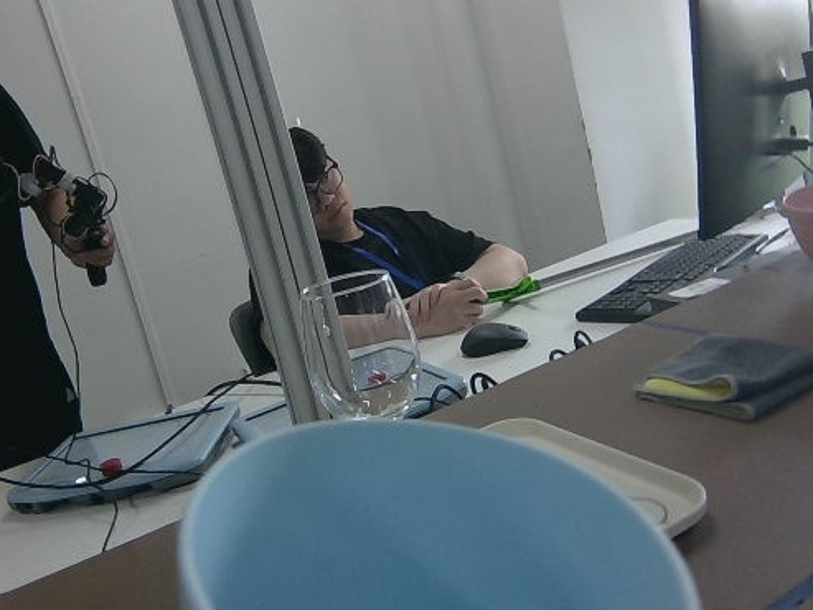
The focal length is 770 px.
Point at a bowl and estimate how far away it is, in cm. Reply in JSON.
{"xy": [310, 584], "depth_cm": 17.2}
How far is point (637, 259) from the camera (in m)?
1.51
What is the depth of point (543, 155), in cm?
254.0
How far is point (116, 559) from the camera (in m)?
0.64
